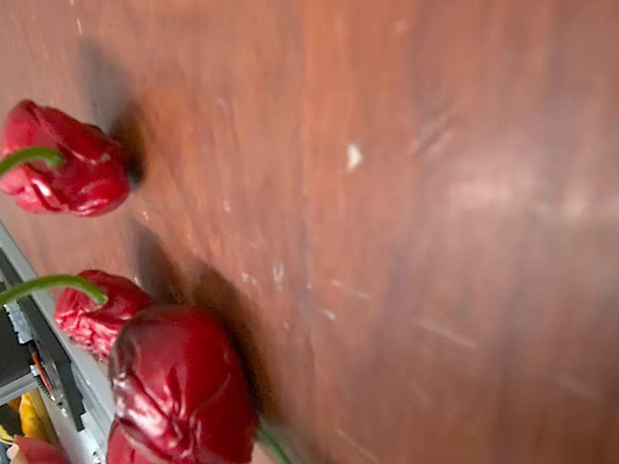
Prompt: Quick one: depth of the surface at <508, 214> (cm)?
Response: Its depth is about 4.5 cm.

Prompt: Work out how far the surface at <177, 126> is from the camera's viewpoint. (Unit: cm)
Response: The depth is 8.5 cm.

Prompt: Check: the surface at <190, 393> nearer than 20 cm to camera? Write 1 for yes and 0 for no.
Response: 1

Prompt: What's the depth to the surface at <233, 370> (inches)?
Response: About 3.6 in.

